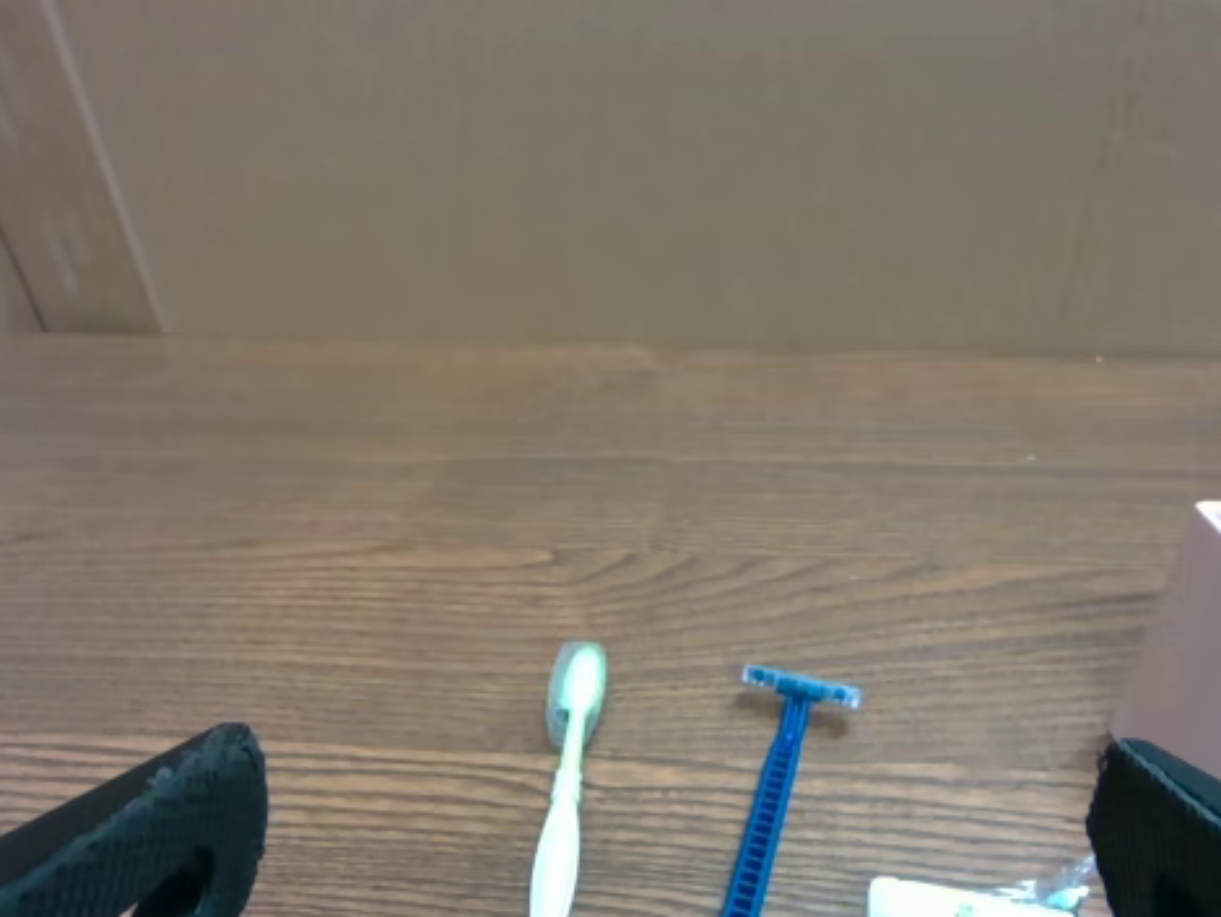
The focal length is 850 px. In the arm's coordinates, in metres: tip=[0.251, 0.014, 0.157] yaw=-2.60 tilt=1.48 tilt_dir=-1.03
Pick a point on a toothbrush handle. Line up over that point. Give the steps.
Toothbrush handle: pixel (559, 840)
Spot straight below the gripper: below the picture
Offset right in the picture ≈ -0.036 m
Offset up in the picture ≈ 0.097 m
Picture right, in the arm's axes = (cos(yaw), sin(yaw)) = (cos(-2.60), sin(-2.60)) = (-0.857, -0.516)
Picture up, in the arm's axes = (-sin(yaw), cos(yaw)) = (0.516, -0.857)
Move = offset right * picture right + offset up * picture up = -0.036 * (-0.857, -0.516) + 0.097 * (0.516, -0.857) = (0.081, -0.065) m
Target = tip + move = (0.251, 0.014) + (0.081, -0.065) = (0.332, -0.051) m
Length of the move = sqrt(0.081^2 + (-0.065)^2) = 0.104 m
Lined up before the move (within 0.02 m)? 0.104 >= 0.02, so no
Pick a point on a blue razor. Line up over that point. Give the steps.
Blue razor: pixel (806, 692)
Spot straight below the gripper: below the picture
Offset right in the picture ≈ 0.046 m
Offset up in the picture ≈ 0.159 m
Picture right, in the arm's axes = (cos(yaw), sin(yaw)) = (cos(-2.60), sin(-2.60)) = (-0.857, -0.516)
Picture up, in the arm's axes = (-sin(yaw), cos(yaw)) = (0.516, -0.857)
Move = offset right * picture right + offset up * picture up = 0.046 * (-0.857, -0.516) + 0.159 * (0.516, -0.857) = (0.043, -0.160) m
Target = tip + move = (0.251, 0.014) + (0.043, -0.160) = (0.294, -0.146) m
Length of the move = sqrt(0.043^2 + (-0.160)^2) = 0.166 m
Lined up before the move (within 0.02 m)? 0.166 >= 0.02, so no
